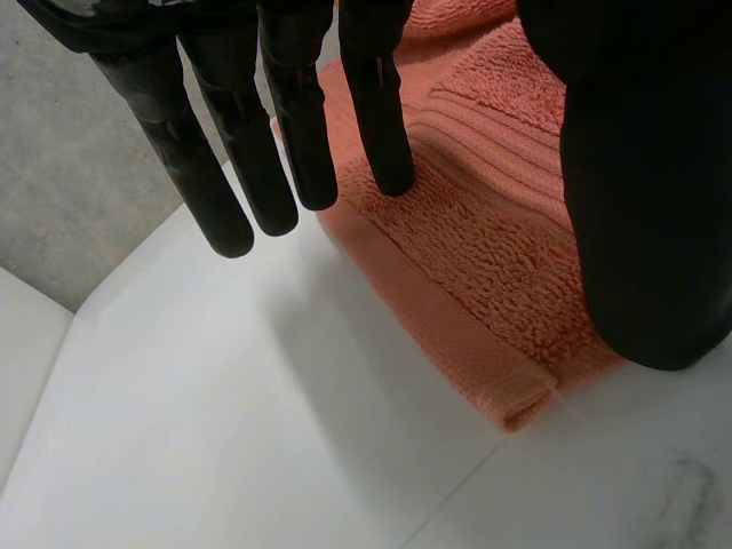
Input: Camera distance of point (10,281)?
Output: ~19.3 in.
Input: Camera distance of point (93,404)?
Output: ~11.0 in.
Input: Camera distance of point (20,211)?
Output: ~19.6 in.
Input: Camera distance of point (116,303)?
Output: ~16.6 in.
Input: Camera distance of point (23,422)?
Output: ~13.6 in.
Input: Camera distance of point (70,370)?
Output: ~14.6 in.
